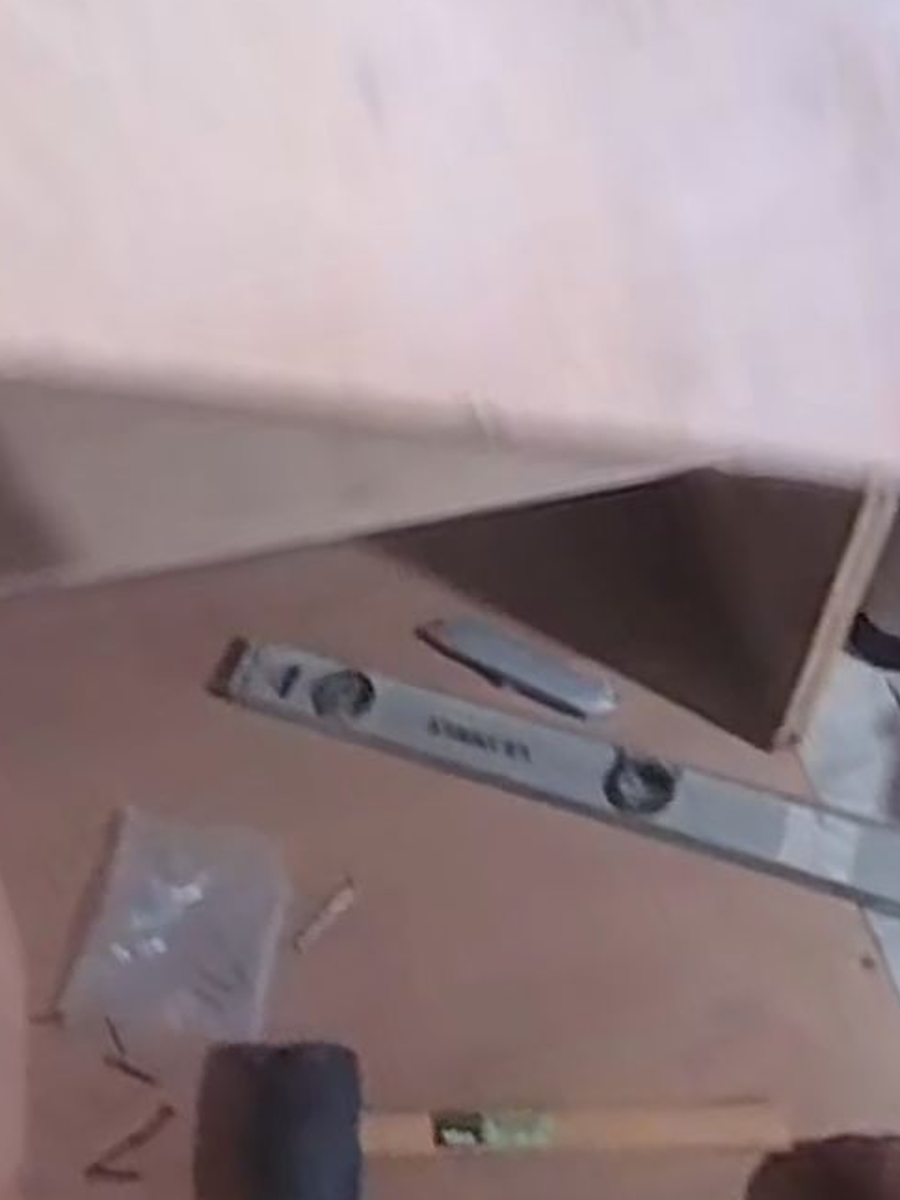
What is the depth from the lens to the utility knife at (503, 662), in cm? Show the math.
Opposite edges: (430, 620), (611, 713)
Real size parallel to the image plane ≈ 15.2 cm
Size in the image = sqrt((611 - 430)^2 + (713 - 620)^2) = 203 px
Focal length ≈ 1360 px
Depth = focal length * real size / size in the image = 1360 * 15.2 / 203 = 101.8 cm
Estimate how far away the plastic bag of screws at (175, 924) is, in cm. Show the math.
Opposite edges: (176, 819), (127, 1042)
Real size parallel to the image plane ≈ 15.3 cm
Size in the image = sqrt((176 - 127)^2 + (1042 - 819)^2) = 228 px
Depth = focal length * real size / size in the image = 1360 * 15.3 / 228 = 91.3 cm
